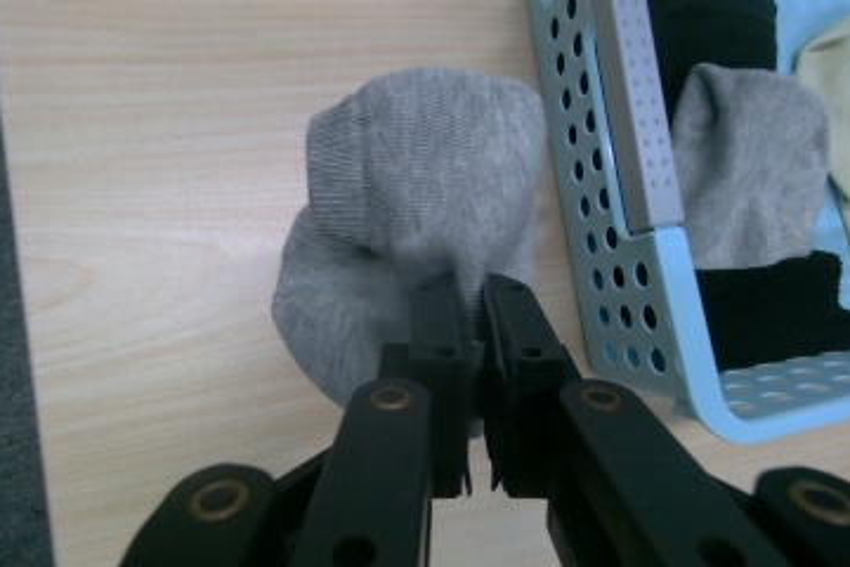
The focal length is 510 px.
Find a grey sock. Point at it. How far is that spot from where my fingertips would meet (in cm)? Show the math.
Where the fingertips would meet: at (464, 313), depth ≈ 11.2 cm
Grey sock: at (749, 126), depth ≈ 21.6 cm
Ahead = object depth − fingertip depth = 21.6 − 11.2 = 10.4 cm
Right of the fingertips ≈ 13.2 cm
Down from the fingertips ≈ -7.3 cm
Straight-line distance = √(ahead² + right² + down²) = √(10.4² + 13.2² + (-7.3)²) = 18.3 cm
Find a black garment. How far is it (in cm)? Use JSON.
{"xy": [777, 317], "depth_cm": 22.4}
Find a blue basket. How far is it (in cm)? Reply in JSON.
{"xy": [763, 402], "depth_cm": 16.7}
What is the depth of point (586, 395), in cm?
7.3
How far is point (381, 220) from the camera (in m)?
0.109
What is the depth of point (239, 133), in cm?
20.4
